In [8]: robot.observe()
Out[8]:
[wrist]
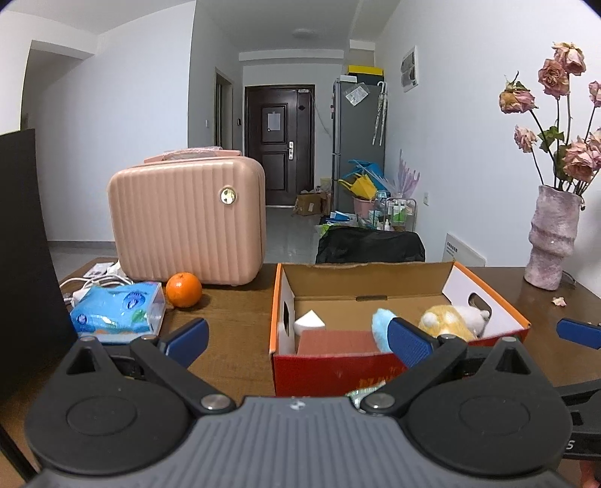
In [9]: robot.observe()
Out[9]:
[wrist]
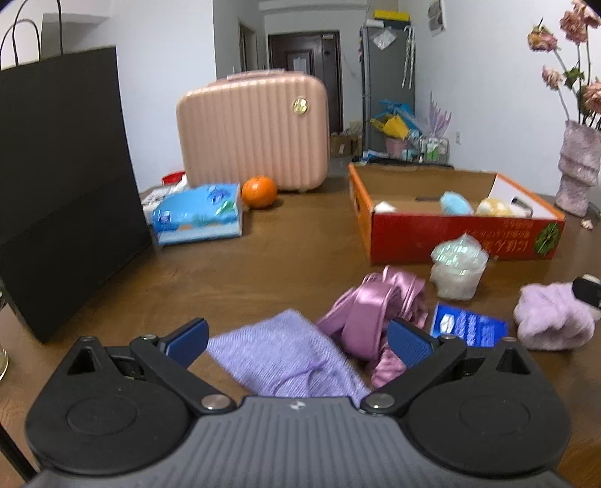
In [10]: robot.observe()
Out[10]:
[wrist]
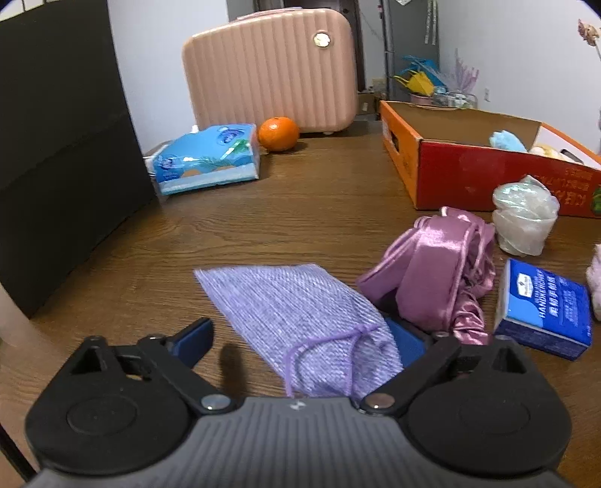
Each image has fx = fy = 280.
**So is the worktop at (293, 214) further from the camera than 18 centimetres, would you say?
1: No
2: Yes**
2

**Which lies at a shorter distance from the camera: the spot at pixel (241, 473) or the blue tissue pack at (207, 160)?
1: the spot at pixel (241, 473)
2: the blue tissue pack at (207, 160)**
1

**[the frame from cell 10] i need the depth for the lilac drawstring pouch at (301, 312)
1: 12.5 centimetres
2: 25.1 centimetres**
1

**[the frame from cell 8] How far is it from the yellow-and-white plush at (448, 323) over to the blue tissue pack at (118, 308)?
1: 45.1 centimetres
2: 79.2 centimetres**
1

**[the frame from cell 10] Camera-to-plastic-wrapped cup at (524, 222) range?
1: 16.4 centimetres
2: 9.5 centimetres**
1

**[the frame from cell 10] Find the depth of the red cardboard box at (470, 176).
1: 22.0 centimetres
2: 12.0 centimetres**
1

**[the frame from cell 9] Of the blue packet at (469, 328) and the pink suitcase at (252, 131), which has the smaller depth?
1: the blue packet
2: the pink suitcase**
1

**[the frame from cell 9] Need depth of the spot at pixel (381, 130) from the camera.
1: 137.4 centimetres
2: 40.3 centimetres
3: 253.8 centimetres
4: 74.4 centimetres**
3

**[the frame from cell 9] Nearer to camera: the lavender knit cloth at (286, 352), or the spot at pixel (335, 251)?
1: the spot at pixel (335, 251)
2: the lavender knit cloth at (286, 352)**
2

